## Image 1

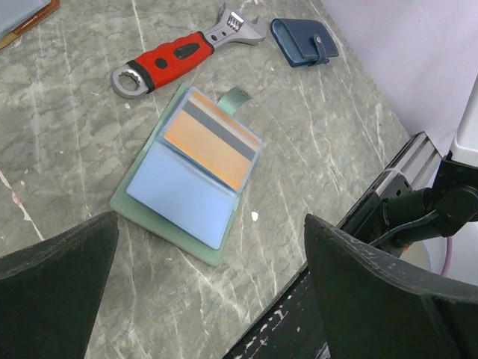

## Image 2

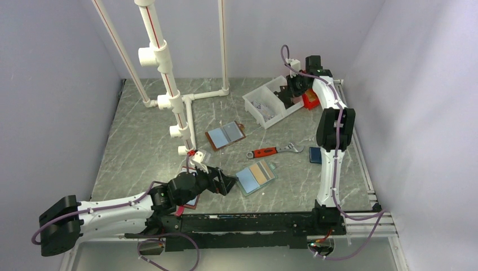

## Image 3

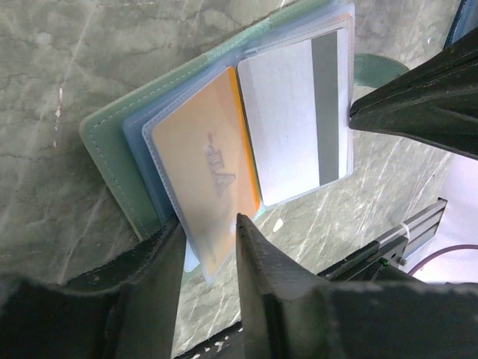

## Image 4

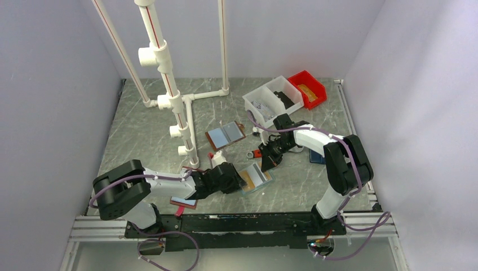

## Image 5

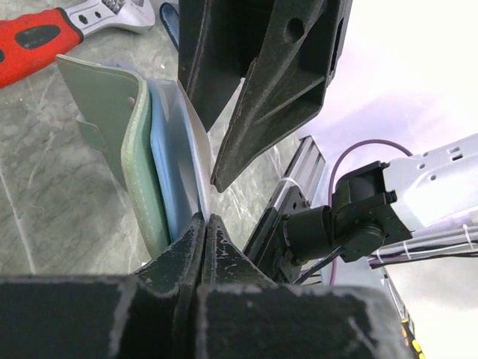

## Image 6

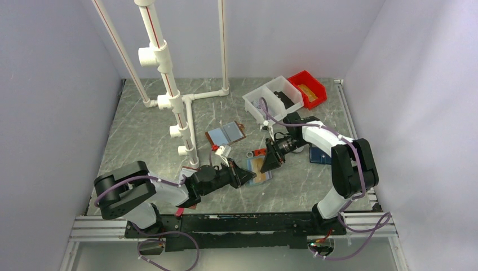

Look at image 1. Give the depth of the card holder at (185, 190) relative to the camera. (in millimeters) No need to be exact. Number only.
277
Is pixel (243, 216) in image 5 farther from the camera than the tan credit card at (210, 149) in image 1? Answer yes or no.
Yes.
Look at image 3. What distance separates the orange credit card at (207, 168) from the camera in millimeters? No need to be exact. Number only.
139
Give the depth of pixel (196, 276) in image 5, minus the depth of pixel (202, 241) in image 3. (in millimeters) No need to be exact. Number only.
-71
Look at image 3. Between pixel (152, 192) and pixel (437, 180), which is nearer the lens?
pixel (152, 192)
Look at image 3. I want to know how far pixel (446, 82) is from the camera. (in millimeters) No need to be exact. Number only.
141
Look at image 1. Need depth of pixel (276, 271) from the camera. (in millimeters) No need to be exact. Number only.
318
